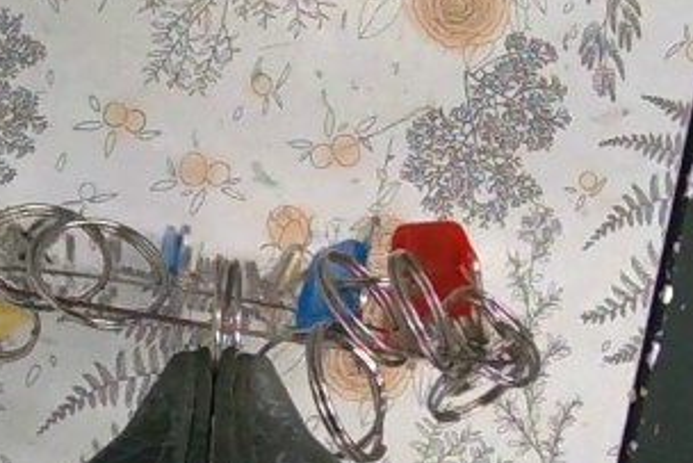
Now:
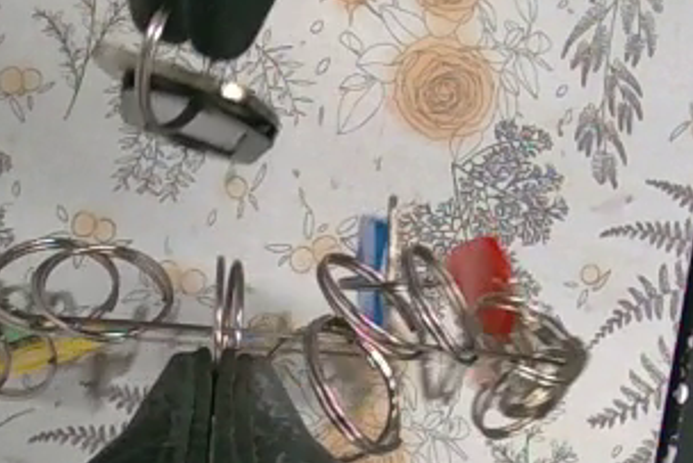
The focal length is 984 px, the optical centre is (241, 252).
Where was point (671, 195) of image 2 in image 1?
[664, 109]
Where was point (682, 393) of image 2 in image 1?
[667, 294]
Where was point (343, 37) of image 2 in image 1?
out of view
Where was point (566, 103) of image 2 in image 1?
[571, 19]
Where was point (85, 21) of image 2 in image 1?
out of view
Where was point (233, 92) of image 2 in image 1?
moved
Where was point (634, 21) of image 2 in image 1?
out of view
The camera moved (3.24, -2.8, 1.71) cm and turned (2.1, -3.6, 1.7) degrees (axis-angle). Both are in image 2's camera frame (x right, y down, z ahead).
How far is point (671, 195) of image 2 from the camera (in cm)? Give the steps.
Same point in image 1: (664, 109)
Lens distortion: small
With the camera's turn undone = (664, 109) rotated by (-2.1, 3.6, -1.7) degrees = (733, 128)
Disparity in y = 128 - 195 = -67 px
Pixels from centre = 128 - 252 = -124 px
Depth = (focal length * move down - pixels from centre * move ahead) / disparity = (984 * (-2.8) - (-124) * 1.71) / (-67) = (-2755.2 - (-212.04)) / (-67) = -2543.16 / (-67) = 38.0 cm
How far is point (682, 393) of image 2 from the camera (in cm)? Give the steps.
Same point in image 1: (667, 294)
Lens distortion: small
With the camera's turn undone = (667, 294) rotated by (-2.1, 3.6, -1.7) degrees = (745, 318)
Disparity in y = 318 - 393 = -75 px
Pixels from centre = 318 - 252 = 66 px
Depth = (focal length * move down - pixels from centre * move ahead) / disparity = (984 * (-2.8) - 66 * 1.71) / (-75) = (-2755.2 - 112.86) / (-75) = -2868.06 / (-75) = 38.2 cm
